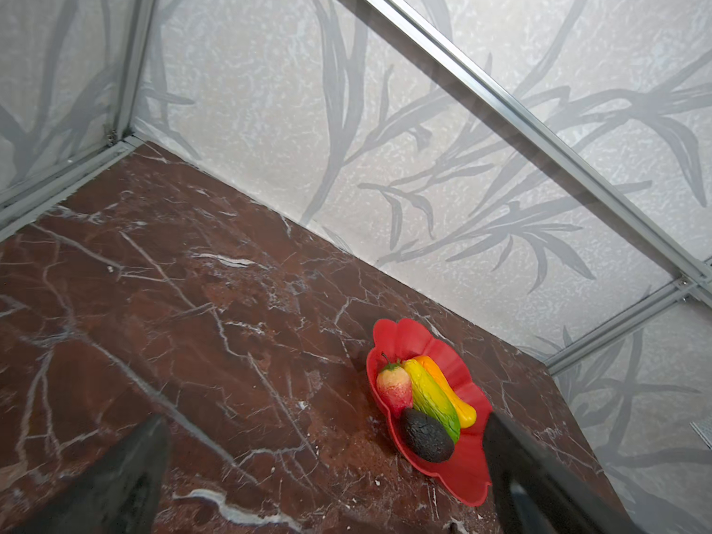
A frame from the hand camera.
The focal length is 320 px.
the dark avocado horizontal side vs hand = Right
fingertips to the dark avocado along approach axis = 20.5 centimetres
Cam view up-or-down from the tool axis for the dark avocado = Down
